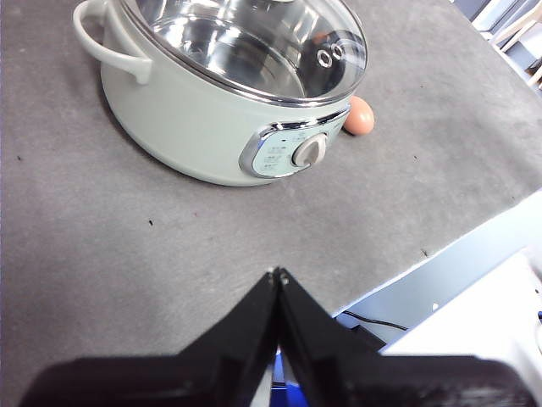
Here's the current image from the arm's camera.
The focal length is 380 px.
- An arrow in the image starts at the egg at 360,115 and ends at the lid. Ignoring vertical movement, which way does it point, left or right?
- left
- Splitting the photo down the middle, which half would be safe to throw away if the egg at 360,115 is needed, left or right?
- left
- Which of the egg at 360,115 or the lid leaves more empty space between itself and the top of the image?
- the egg
